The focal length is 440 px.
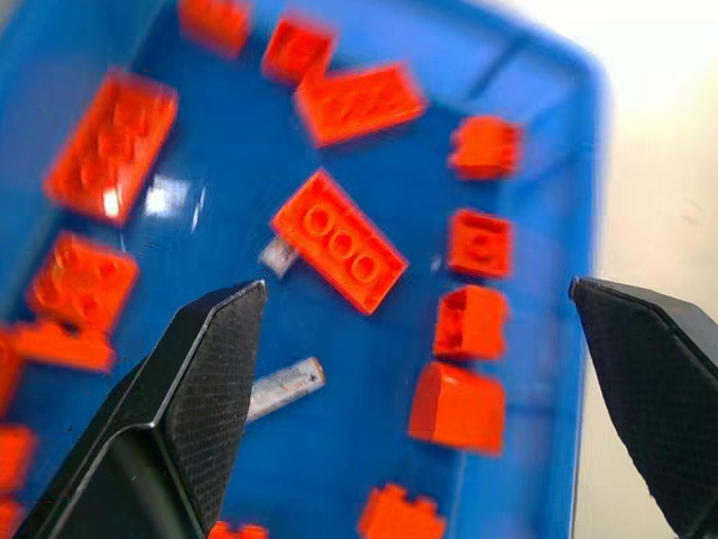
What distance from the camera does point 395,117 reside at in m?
0.220

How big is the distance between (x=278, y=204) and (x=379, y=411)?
0.102 metres

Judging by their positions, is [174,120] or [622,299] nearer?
[622,299]

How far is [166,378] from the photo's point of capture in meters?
0.063

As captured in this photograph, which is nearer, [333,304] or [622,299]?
[622,299]

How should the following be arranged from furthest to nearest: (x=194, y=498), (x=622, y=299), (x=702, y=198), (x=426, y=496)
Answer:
(x=702, y=198)
(x=426, y=496)
(x=622, y=299)
(x=194, y=498)

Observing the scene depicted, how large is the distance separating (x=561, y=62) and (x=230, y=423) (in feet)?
0.708

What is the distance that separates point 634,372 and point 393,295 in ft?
0.430

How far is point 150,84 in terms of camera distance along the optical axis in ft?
0.652

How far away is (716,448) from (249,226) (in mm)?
172

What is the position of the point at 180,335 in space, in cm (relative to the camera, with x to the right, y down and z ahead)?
(-2.8, 1.1, 7.1)

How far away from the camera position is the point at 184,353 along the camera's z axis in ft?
0.218

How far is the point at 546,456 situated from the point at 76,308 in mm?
179

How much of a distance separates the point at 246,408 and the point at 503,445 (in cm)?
13.2

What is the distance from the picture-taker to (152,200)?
7.37 inches

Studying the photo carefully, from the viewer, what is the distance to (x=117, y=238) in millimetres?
178

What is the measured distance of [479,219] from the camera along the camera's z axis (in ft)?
0.714

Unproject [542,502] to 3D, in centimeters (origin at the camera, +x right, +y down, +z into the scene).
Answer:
(6.6, 8.2, 15.3)

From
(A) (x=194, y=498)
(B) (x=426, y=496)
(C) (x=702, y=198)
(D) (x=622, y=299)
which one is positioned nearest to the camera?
(A) (x=194, y=498)

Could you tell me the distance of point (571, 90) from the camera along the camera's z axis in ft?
0.695

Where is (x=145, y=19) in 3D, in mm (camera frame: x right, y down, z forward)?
(-95, -114, 199)

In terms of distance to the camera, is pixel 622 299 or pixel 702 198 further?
pixel 702 198

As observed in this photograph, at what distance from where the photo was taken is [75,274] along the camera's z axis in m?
0.162
